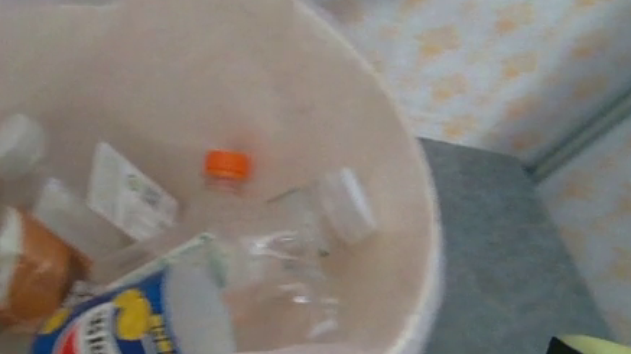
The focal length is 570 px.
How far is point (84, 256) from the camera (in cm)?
34.1
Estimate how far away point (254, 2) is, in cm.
33.7
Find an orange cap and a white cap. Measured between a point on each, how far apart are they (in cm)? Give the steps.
Orange cap: pixel (223, 162), depth ≈ 38.7 cm
White cap: pixel (15, 146), depth ≈ 33.8 cm
Offset in the image plane ≈ 12.2 cm
Depth offset = 38.7 - 33.8 = 4.9 cm
Distance = sqrt(offset in the image plane^2 + depth offset^2) = sqrt(12.2^2 + 4.9^2) = 13.1 cm
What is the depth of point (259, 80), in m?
0.363
